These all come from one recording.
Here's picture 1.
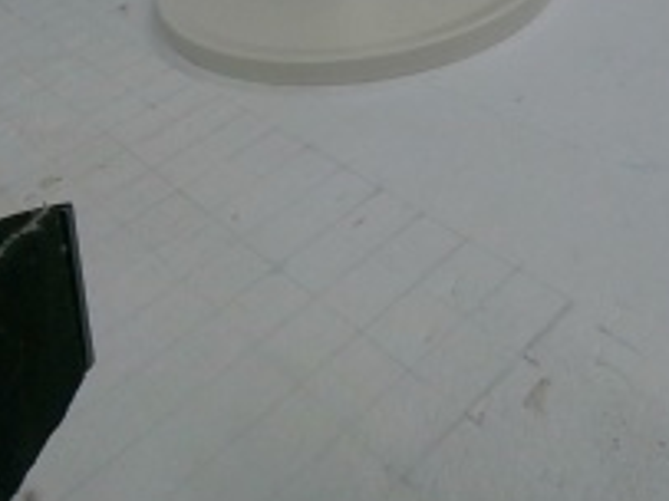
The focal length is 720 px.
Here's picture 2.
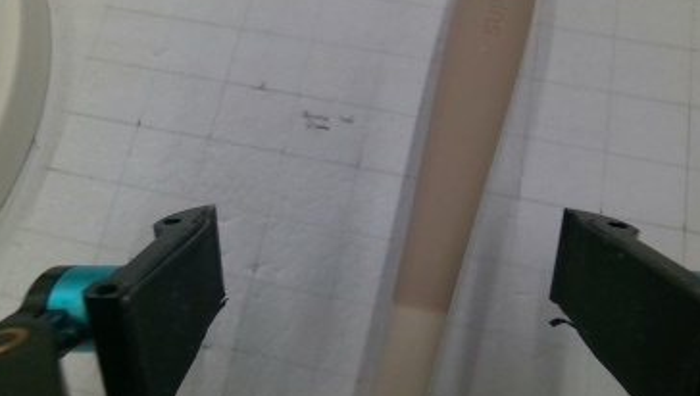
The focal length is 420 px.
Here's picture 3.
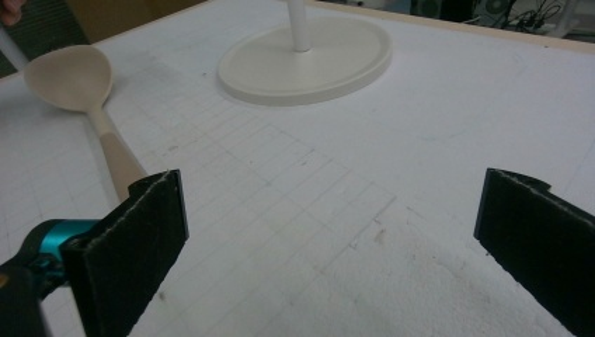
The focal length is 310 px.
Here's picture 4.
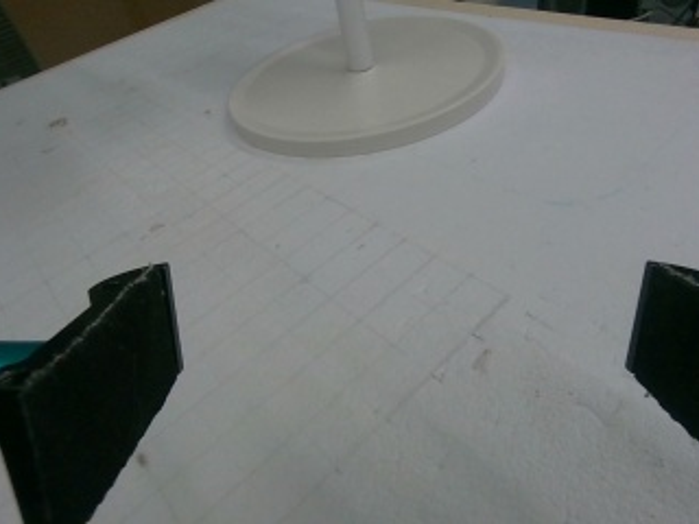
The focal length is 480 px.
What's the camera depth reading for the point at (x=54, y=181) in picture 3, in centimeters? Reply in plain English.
27.2 centimeters.
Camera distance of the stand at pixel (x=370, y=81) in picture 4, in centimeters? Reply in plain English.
34.0 centimeters from the camera.
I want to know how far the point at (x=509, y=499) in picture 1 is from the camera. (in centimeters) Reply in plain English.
Its depth is about 17.0 centimeters.
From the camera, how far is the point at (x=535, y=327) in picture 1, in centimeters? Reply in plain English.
It's roughly 20.1 centimeters from the lens.
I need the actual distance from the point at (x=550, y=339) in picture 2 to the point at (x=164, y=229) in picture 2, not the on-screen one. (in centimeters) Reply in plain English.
That's roughly 10.3 centimeters.
